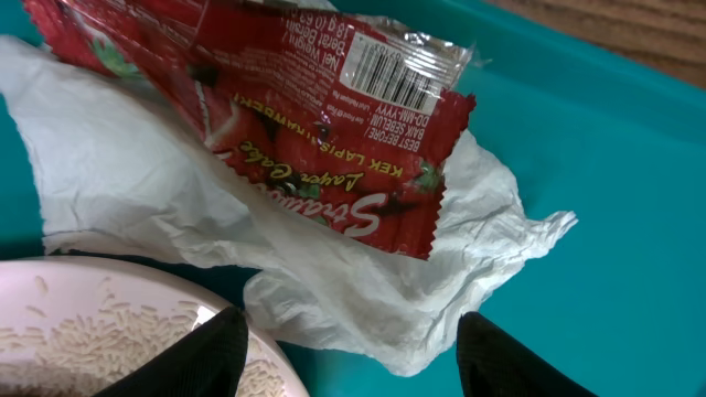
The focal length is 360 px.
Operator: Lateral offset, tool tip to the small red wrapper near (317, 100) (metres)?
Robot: Left: 0.011m.
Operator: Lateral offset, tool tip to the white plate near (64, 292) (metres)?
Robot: Left: 0.106m.
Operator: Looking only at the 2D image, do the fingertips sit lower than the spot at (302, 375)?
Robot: No.
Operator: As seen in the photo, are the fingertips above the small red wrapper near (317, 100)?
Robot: No.
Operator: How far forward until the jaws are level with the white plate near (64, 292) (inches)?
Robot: Approx. 1.2in.
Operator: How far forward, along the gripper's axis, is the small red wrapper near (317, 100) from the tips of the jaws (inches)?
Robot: Approx. 1.7in.
